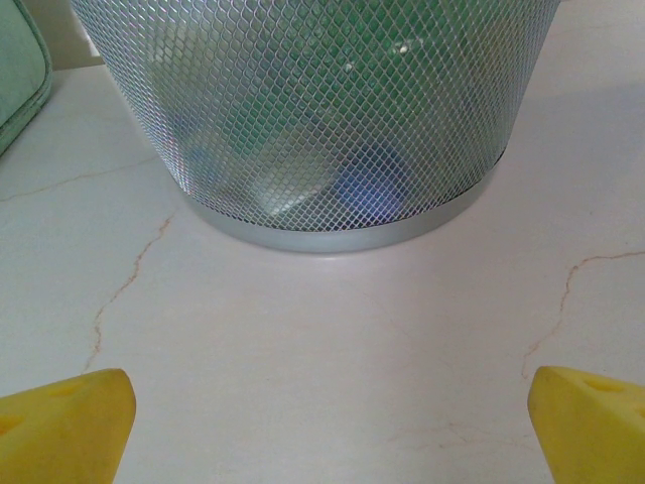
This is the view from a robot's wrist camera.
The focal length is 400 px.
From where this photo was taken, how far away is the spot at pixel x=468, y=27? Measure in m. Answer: 0.131
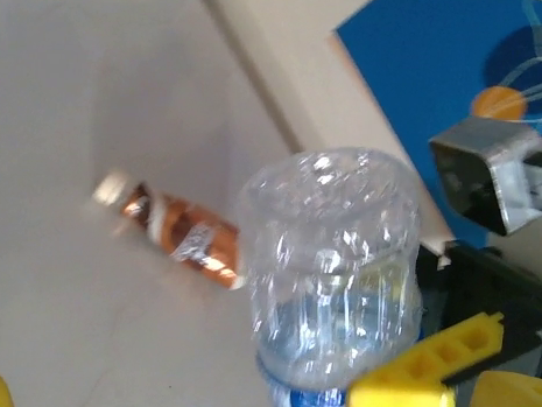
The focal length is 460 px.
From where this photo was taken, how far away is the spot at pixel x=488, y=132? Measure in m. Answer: 0.194
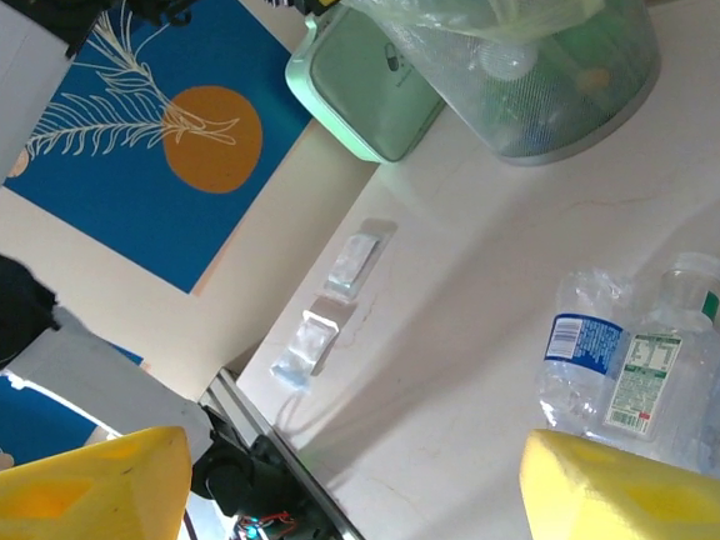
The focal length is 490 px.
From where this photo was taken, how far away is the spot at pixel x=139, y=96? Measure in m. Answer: 0.691
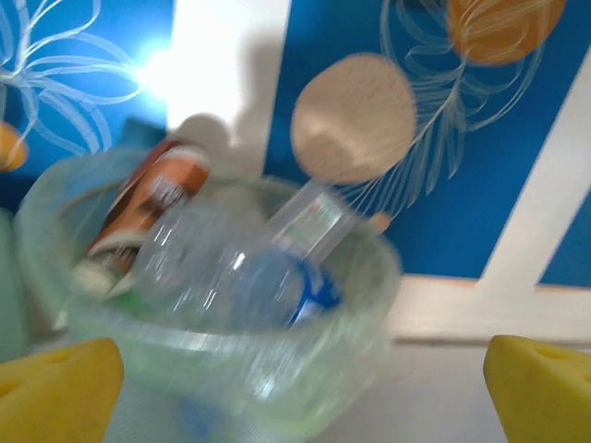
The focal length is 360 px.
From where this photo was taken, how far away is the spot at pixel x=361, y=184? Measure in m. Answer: 0.522
